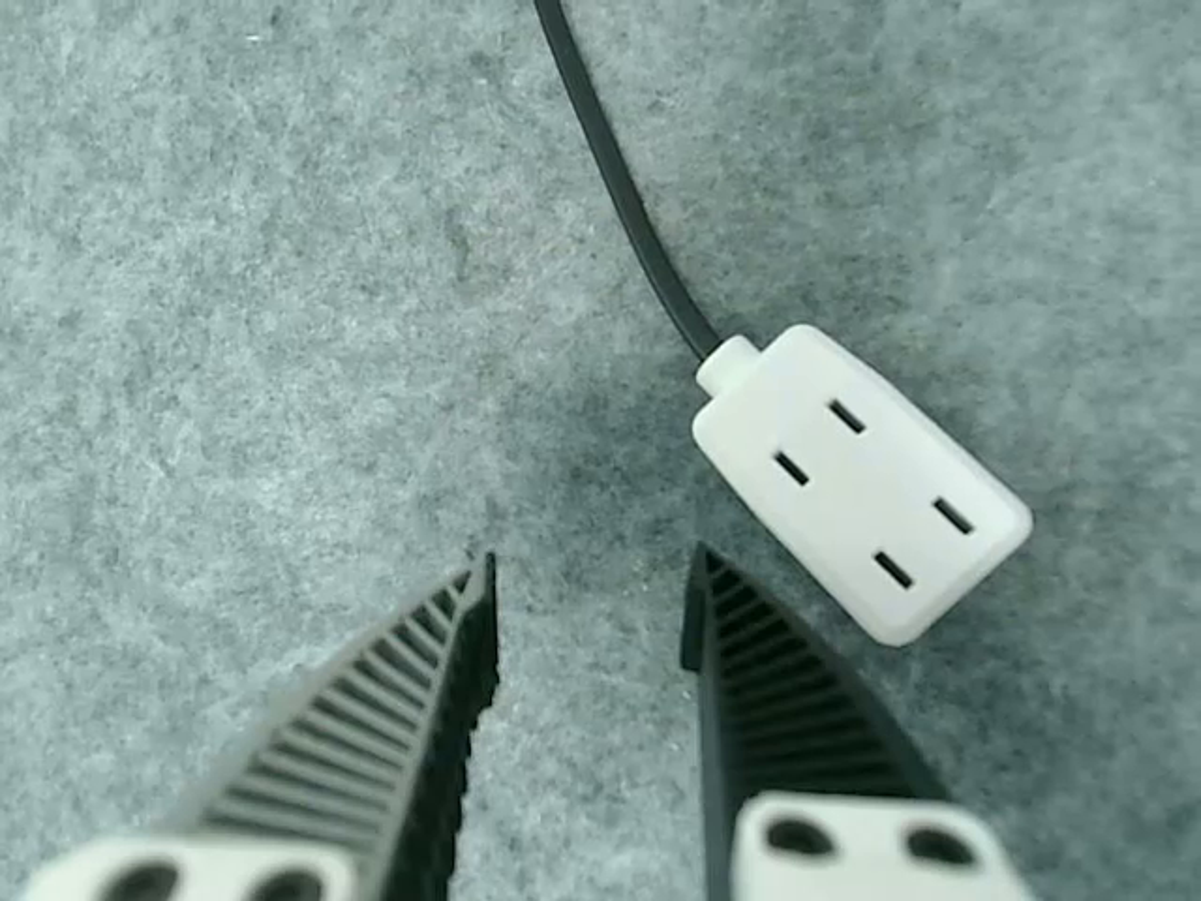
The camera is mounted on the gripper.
The real-world width of the outlet block near [864, 485] is close to 2.9cm.
The z-distance from the camera to the outlet block near [864, 485] is 13.1cm.
Taking its longest dimension, the outlet block near [864, 485] measures about 5.5cm.
